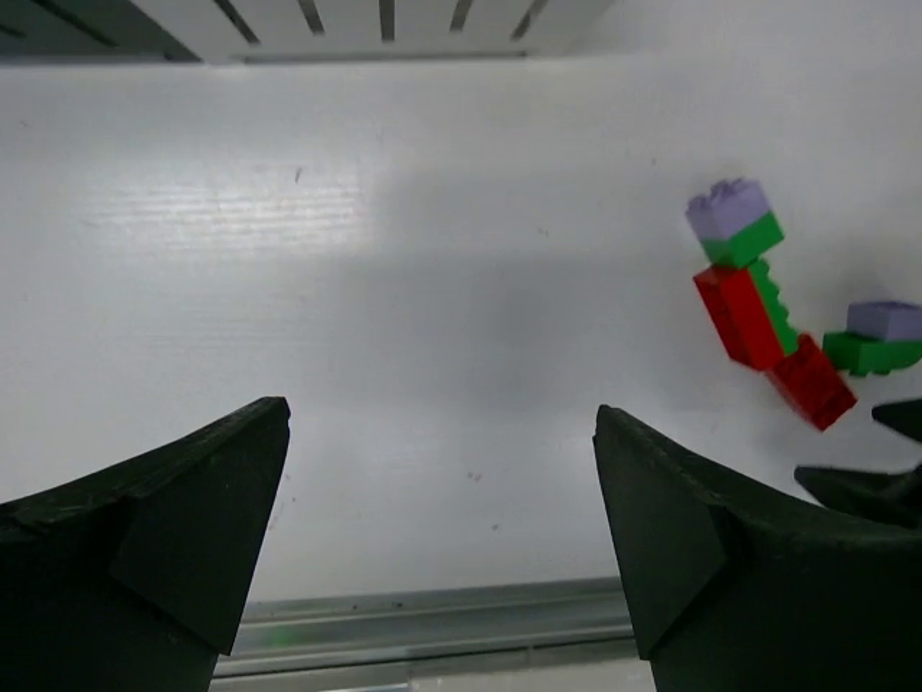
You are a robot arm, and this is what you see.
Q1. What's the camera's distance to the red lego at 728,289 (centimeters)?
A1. 32.6 cm, roughly.

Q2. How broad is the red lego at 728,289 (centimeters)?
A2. The red lego at 728,289: about 3.1 cm.

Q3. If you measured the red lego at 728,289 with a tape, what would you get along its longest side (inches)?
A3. Roughly 2.7 in.

